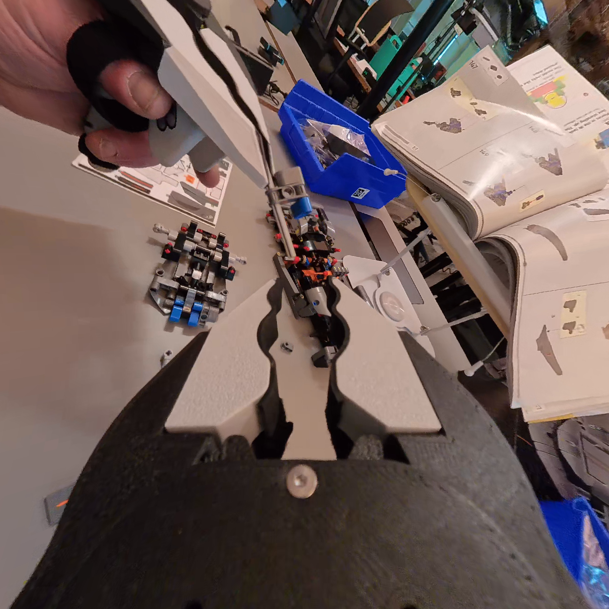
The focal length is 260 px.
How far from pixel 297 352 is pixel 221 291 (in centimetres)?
11.6

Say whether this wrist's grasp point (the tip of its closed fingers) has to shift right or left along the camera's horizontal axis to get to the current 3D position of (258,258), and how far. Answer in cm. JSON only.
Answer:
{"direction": "left", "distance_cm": 6.5}

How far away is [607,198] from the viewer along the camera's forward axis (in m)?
0.313

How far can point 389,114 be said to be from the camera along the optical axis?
406 millimetres

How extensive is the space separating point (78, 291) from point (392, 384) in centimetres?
26.3

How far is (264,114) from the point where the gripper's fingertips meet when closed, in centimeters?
60.3

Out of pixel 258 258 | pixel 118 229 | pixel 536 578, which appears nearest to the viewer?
pixel 536 578

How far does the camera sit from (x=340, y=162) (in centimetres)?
47.3

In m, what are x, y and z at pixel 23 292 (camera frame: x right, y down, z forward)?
(-0.217, -0.009, 0.197)

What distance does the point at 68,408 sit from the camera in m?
0.181

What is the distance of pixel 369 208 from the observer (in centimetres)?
67.1

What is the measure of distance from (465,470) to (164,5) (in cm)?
21.1

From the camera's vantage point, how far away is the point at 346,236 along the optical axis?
529 mm

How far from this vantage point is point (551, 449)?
1.239 feet

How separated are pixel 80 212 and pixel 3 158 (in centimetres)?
7.3

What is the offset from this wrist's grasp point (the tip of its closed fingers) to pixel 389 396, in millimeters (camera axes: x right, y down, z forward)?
(23, 40, -82)

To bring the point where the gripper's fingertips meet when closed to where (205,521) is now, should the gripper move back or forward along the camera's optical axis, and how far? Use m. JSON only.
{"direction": "back", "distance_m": 0.108}

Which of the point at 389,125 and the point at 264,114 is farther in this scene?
the point at 264,114

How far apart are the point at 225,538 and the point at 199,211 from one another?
1.174ft

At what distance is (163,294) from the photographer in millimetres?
254

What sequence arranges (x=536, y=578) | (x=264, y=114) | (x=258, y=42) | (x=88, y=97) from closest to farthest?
(x=536, y=578) → (x=88, y=97) → (x=264, y=114) → (x=258, y=42)

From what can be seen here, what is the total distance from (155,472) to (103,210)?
0.304 meters

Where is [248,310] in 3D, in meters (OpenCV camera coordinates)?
(-0.023, 0.003, 0.104)

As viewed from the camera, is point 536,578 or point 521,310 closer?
point 536,578

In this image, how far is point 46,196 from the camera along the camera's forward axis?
23.9 cm

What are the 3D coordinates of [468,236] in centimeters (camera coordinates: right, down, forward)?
(21.2, -8.8, 33.1)

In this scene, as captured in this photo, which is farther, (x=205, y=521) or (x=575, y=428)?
(x=575, y=428)
